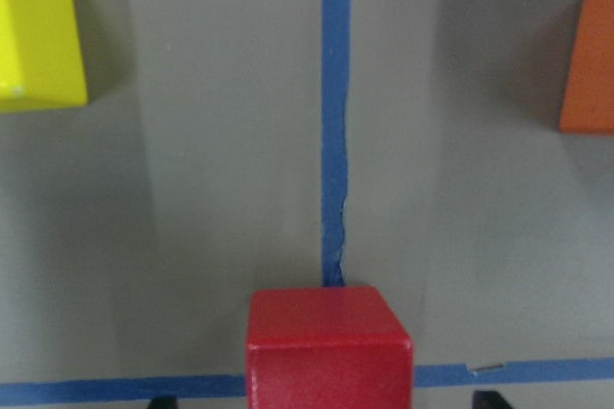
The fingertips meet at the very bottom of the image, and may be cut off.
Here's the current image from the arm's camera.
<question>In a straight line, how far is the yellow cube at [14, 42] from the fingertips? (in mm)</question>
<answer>Around 141 millimetres, I'd say.</answer>
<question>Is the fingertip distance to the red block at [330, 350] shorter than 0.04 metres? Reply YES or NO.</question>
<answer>YES</answer>
